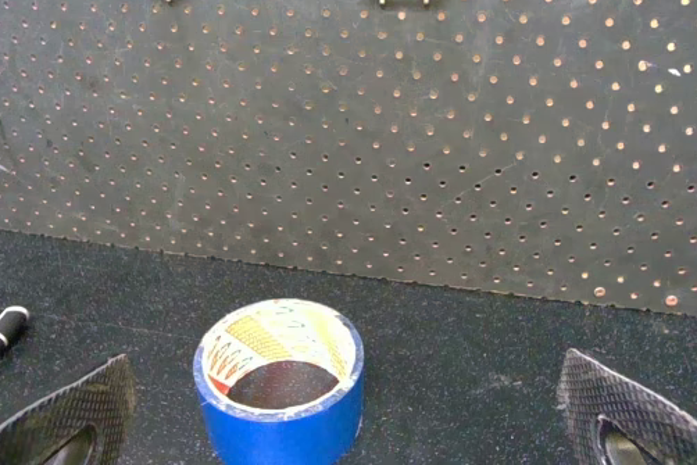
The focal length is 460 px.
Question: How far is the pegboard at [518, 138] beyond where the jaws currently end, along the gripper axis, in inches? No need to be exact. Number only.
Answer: 9

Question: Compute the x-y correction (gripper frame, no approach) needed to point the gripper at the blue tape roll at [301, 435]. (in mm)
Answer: 24 to the left, 126 down

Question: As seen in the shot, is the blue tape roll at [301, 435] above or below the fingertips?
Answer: below

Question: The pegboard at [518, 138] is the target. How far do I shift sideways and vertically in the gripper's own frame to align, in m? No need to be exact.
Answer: 0.11 to the right, 0.03 down

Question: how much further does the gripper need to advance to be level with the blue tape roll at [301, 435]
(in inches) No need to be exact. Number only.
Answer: 3

